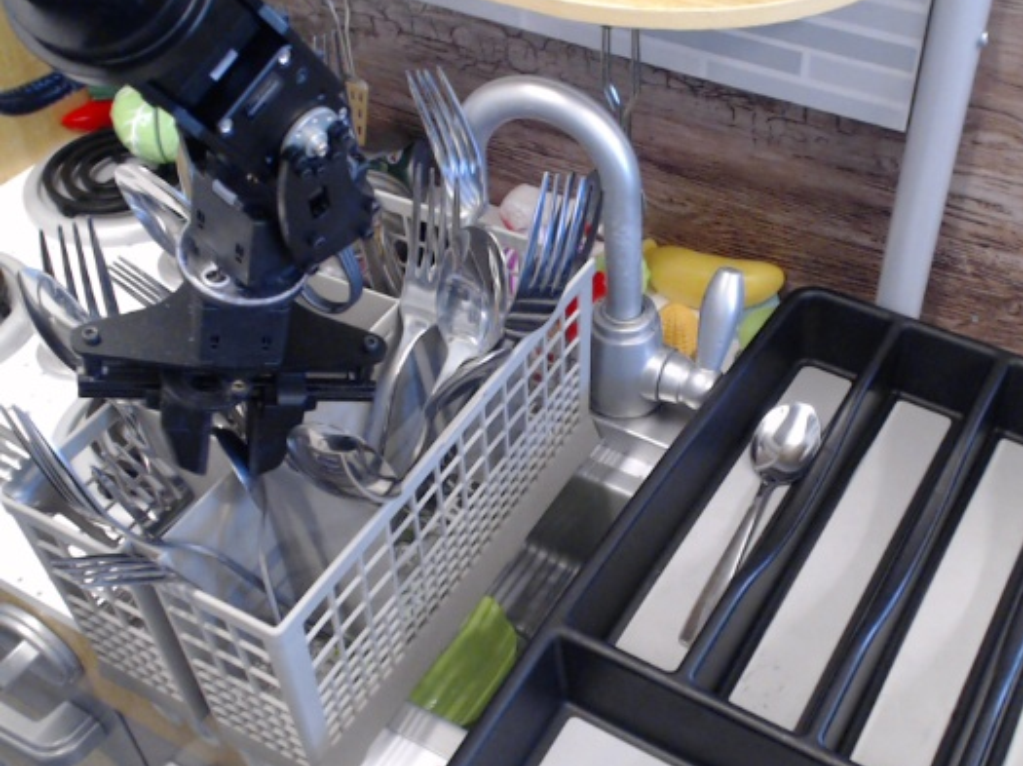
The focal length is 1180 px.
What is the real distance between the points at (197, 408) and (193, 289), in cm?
6.2
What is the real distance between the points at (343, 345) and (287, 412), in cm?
3.2
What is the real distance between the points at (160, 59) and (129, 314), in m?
0.178
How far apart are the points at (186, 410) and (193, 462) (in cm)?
3.7
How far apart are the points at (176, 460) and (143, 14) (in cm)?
23.4
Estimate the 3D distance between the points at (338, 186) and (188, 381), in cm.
10.9
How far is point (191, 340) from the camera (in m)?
0.402
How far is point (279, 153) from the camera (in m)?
0.312
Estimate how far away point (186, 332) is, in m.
0.403
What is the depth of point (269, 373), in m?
0.408
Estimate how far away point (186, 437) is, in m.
0.424
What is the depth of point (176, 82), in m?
0.271
